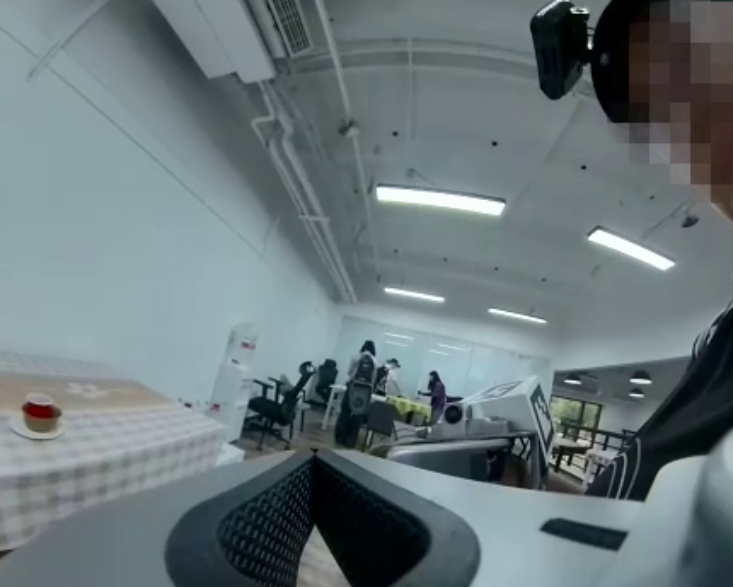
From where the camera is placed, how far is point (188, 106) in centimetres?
146.1

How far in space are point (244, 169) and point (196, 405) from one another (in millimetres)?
2283

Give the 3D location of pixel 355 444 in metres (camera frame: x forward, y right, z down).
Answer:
(3.187, -0.089, 2.057)

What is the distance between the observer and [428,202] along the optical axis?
7.994 feet

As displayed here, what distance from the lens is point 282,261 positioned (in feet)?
10.759

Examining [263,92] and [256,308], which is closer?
[263,92]

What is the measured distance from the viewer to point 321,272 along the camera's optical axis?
15.714ft

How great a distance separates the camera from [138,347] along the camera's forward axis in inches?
52.65

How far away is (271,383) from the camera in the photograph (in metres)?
2.962

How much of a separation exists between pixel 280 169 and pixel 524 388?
2557mm

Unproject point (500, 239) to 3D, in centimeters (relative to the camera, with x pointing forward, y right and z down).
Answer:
(417.9, 221.7, -89.9)

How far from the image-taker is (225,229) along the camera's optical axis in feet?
7.050

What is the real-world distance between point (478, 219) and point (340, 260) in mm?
2180

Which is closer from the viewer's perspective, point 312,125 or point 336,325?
point 312,125

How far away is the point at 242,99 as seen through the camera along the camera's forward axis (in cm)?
197.2

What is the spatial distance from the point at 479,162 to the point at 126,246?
3.478 meters

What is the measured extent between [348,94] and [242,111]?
1.045 metres

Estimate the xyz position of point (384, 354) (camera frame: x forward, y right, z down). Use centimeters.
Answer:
(529.4, 39.1, 124.7)

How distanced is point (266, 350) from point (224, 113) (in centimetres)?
273.9

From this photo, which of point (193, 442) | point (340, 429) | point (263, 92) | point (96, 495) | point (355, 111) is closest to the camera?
point (96, 495)

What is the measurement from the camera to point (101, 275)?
1.038 m

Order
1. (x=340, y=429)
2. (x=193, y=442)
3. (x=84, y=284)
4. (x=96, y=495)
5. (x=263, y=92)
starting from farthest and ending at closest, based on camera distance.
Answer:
(x=340, y=429) → (x=263, y=92) → (x=84, y=284) → (x=193, y=442) → (x=96, y=495)

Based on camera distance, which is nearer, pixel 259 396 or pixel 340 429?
pixel 259 396
